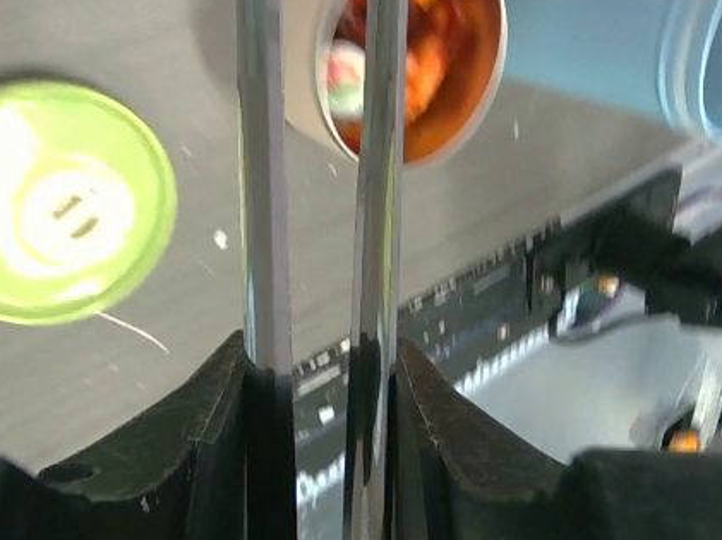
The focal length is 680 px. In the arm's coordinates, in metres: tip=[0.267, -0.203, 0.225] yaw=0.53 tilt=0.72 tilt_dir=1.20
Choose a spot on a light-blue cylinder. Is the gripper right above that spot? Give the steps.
Light-blue cylinder: pixel (671, 12)
Spot straight below the gripper: (65, 138)
Gap right in the image ≈ 0.238 m
Gap up in the image ≈ 0.053 m
Image right, in the arm's axes = (cos(yaw), sin(yaw)) = (cos(0.53), sin(0.53)) = (0.863, 0.506)
Image up, in the arm's axes = (-sin(yaw), cos(yaw)) = (-0.506, 0.863)
Move = gap right * image right + gap up * image up = 0.238 * (0.863, 0.506) + 0.053 * (-0.506, 0.863) = (0.179, 0.166) m
Goal = tip + move = (0.267, -0.203) + (0.179, 0.166) = (0.446, -0.037) m
Length of the move = sqrt(0.179^2 + 0.166^2) = 0.244 m
Lined up (within 0.02 m)? 0.244 >= 0.02, so no
